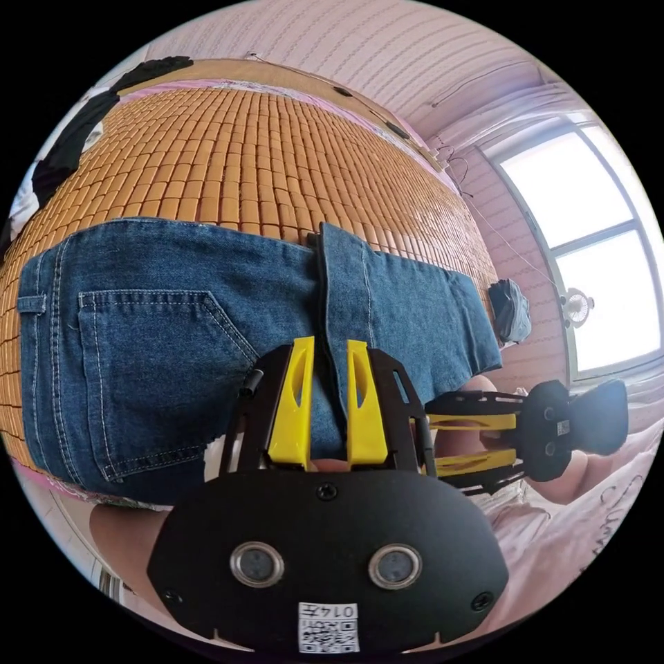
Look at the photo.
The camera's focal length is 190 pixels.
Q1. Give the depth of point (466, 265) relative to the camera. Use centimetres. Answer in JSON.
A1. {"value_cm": 55.6}

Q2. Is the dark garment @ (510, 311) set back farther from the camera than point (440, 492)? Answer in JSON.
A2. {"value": true}

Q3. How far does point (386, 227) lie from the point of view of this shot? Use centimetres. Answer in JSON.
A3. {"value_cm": 33.8}

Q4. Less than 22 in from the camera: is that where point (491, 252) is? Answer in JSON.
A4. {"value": false}

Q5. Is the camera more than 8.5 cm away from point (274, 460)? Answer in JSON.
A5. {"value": false}

